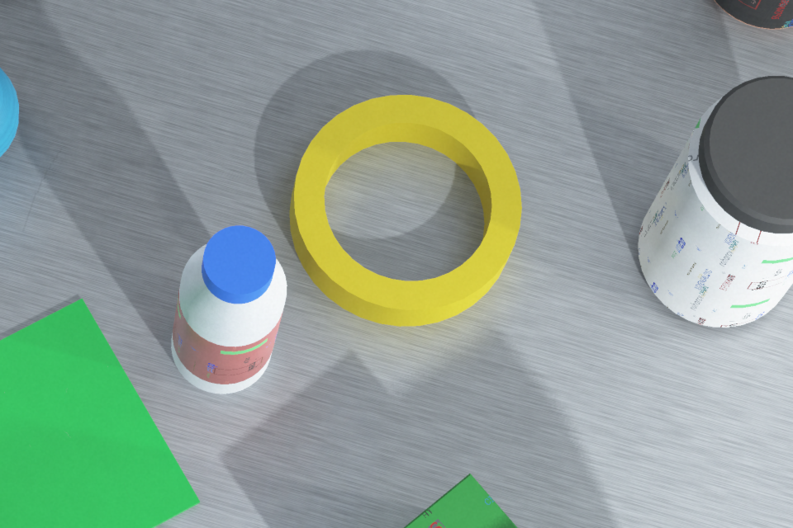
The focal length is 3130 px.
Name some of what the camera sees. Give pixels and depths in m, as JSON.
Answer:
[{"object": "bottle", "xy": [228, 311], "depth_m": 1.304}]

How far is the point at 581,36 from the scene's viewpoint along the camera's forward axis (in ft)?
4.826

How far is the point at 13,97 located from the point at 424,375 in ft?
0.727

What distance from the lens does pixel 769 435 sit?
1418mm

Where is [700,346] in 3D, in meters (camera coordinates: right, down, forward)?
(0.139, 0.038, 1.428)

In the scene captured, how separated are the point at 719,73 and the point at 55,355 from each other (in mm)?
341

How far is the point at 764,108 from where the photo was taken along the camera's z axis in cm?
131.7

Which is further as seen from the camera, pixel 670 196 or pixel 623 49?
pixel 623 49

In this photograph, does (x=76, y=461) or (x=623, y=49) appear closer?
(x=76, y=461)

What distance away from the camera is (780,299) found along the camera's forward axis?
1.422 meters

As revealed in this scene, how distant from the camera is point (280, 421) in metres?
1.393

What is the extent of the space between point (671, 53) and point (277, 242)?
0.211 metres

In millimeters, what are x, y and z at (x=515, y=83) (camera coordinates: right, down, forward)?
(55, -84, 1459)

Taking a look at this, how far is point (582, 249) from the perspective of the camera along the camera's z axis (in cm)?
143.6

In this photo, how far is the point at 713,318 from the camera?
141.4 cm

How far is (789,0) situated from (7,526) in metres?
0.432

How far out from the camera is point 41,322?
1393 mm
